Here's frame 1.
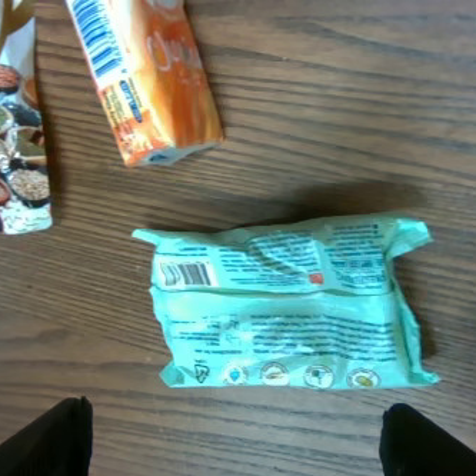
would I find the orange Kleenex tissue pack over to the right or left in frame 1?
Left.
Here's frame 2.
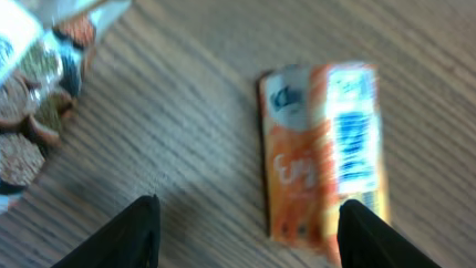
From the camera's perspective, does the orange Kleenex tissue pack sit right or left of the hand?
Right.
